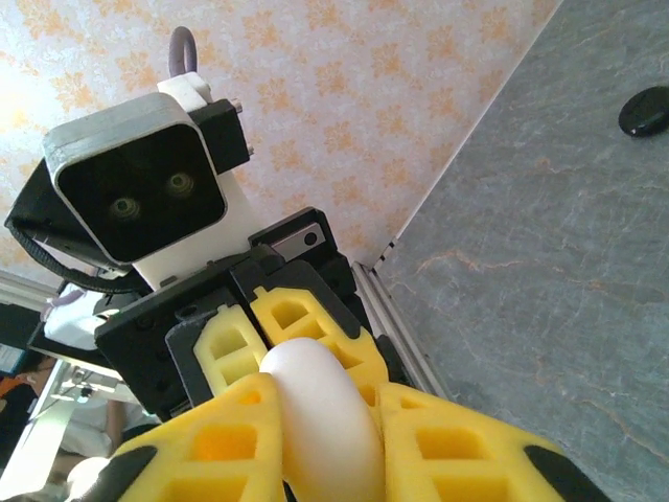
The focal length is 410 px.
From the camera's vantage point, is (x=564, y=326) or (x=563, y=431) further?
(x=564, y=326)

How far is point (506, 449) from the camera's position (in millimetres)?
62

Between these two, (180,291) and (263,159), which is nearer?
(180,291)

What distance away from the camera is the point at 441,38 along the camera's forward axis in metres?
0.653

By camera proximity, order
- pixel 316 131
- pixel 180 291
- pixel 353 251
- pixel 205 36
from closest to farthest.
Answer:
pixel 180 291 → pixel 205 36 → pixel 316 131 → pixel 353 251

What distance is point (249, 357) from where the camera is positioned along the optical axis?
12.6 cm

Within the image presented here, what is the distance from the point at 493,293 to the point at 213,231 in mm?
385

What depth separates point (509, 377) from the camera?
40.6 centimetres

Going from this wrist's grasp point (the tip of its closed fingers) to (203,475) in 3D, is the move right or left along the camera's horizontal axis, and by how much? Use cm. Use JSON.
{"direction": "left", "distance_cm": 2.0}

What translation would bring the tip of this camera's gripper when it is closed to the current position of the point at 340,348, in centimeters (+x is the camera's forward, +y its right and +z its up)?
(2.9, 0.0, 0.5)

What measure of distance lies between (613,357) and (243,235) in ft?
1.062

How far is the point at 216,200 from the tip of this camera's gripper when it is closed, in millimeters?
80

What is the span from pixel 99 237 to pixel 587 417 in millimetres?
372

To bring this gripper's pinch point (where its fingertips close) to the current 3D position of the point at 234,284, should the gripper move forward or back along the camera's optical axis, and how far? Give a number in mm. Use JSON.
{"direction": "forward", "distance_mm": 59}

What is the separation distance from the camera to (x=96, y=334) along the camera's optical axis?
14.2 centimetres

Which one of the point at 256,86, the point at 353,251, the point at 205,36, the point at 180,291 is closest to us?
the point at 180,291

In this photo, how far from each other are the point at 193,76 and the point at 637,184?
1.311 ft

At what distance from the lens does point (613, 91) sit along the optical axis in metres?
0.443

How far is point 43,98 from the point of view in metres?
0.570

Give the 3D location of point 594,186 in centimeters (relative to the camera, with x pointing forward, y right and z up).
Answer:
(41.4, 26.1, 6.2)

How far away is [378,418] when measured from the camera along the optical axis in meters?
0.077

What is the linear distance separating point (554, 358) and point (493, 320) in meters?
0.085

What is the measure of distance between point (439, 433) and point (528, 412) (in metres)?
0.362

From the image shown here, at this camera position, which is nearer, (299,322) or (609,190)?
(299,322)

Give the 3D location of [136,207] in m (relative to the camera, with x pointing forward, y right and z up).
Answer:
(0.125, -0.062, 0.012)

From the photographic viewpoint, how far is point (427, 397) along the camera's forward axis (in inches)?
3.19

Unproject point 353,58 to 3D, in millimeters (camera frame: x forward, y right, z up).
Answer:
(638, 24, 297)
